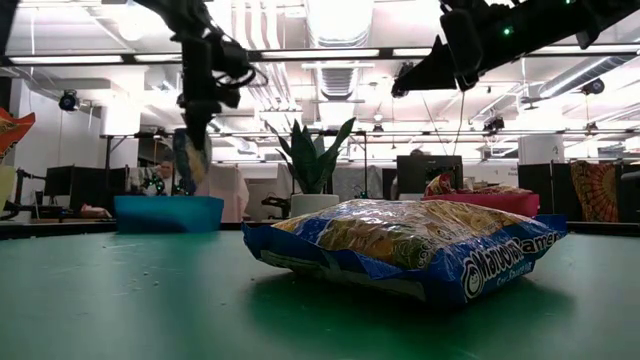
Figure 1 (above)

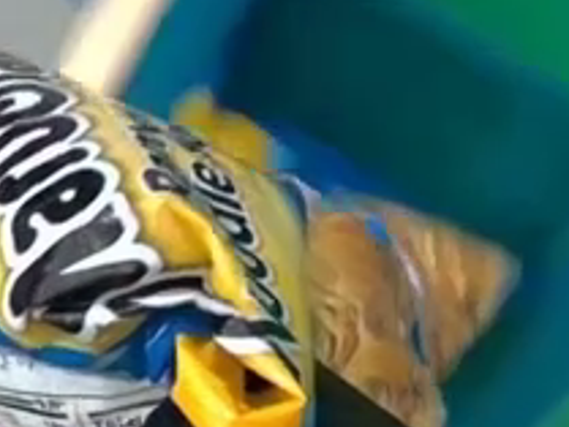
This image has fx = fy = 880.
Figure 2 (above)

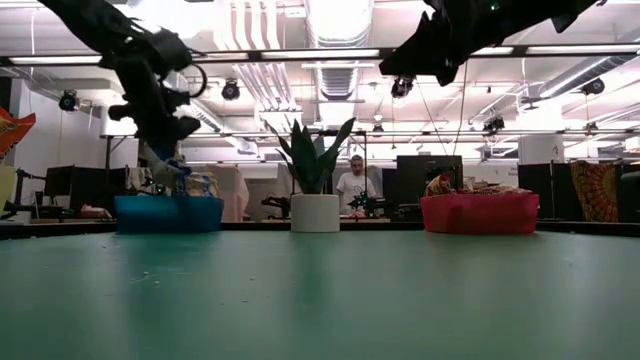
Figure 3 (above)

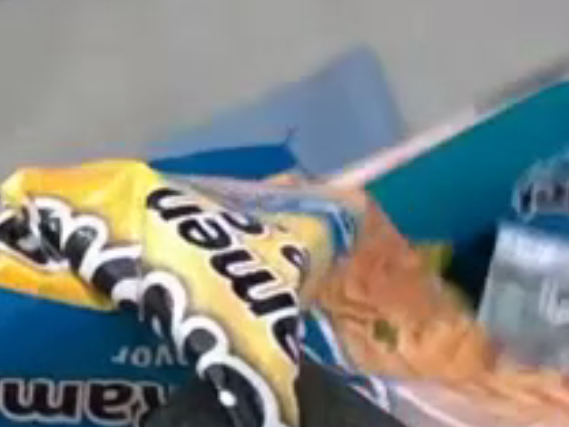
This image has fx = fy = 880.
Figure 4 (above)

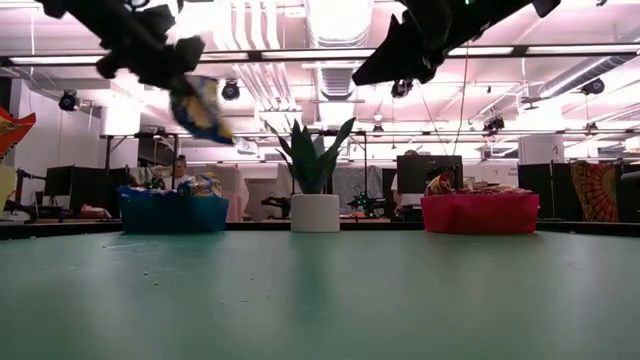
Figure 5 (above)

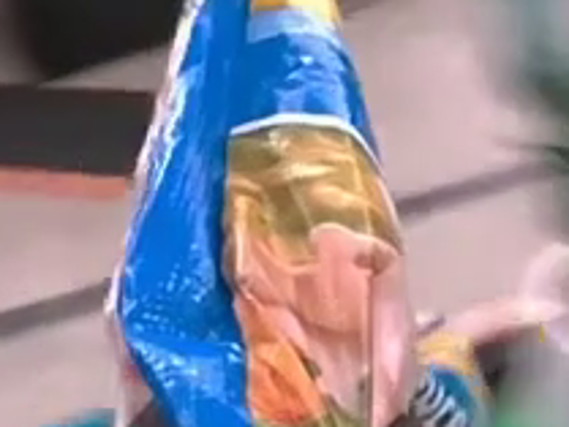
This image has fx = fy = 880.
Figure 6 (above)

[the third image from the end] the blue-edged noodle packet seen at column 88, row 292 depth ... 11 centimeters
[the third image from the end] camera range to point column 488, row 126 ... 22 centimeters
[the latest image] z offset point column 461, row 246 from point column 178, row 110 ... 179 centimeters
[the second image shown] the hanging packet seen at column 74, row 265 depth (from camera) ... 8 centimeters
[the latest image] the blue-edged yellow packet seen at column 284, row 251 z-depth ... 8 centimeters
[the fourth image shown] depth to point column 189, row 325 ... 10 centimeters
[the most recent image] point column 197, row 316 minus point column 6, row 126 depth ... -217 centimeters
